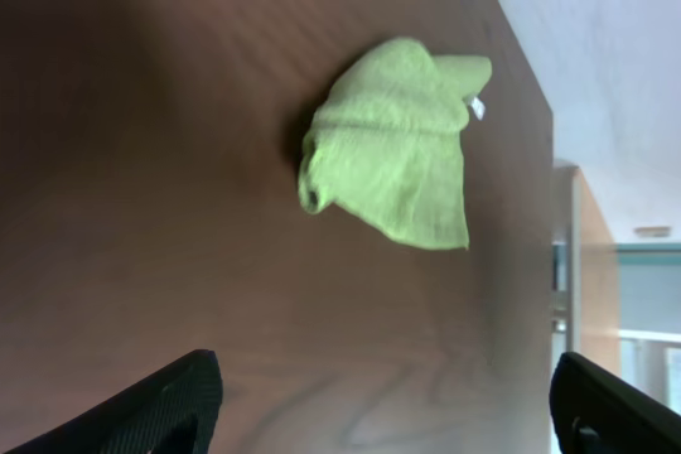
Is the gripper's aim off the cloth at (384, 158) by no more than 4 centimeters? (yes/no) Yes
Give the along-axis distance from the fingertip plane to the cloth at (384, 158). 0.222 meters
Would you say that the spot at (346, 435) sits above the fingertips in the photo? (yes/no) No
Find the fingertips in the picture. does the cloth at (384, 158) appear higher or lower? Higher
